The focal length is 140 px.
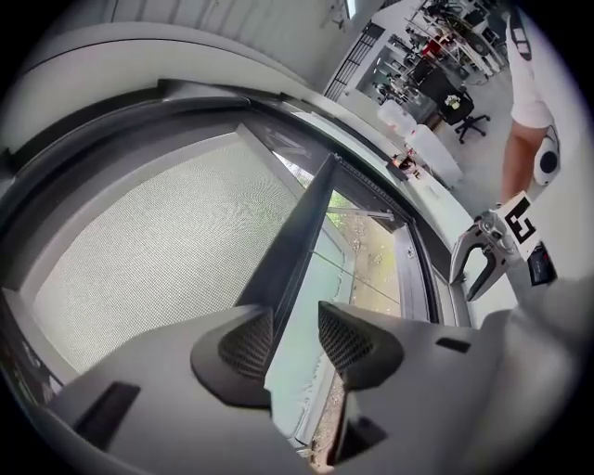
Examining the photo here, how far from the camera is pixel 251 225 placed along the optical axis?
38.3cm

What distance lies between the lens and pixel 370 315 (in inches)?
2.95

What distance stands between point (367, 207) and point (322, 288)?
366 mm

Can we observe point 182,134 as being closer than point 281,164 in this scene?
Yes

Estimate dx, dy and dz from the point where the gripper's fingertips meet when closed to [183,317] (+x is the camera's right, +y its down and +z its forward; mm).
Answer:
(-219, 101, 89)

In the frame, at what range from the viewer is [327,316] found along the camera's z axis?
99mm

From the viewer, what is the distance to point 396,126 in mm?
1145

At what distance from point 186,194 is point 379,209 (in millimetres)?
638

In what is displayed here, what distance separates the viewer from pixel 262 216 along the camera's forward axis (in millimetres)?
419

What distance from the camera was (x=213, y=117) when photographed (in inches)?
11.77

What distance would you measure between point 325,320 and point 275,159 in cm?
54.5

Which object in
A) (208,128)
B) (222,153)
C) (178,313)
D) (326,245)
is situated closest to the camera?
(178,313)

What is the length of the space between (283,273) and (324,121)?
86.54 inches

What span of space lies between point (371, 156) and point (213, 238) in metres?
2.142

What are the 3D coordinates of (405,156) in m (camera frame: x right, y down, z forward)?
(1.694, -1.233, 1.655)

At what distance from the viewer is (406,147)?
182.8 centimetres

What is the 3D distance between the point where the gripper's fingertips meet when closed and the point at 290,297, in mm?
20

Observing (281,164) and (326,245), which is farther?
(326,245)

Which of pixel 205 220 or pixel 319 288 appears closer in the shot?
pixel 205 220

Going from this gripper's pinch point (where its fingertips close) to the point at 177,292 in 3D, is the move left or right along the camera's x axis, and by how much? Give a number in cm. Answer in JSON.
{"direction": "left", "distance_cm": 23.2}

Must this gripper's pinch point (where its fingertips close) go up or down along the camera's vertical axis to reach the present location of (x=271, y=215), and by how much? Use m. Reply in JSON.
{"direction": "up", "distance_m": 0.119}

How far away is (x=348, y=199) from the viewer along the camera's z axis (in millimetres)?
543

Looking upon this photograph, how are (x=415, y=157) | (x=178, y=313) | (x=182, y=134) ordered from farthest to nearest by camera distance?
(x=415, y=157)
(x=182, y=134)
(x=178, y=313)

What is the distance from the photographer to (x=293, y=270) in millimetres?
136

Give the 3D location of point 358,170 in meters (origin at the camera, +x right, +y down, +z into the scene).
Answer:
(0.221, -0.230, 0.438)

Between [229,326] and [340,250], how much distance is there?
2.168ft

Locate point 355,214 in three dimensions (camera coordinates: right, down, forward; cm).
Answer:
(24.7, -8.8, 54.9)
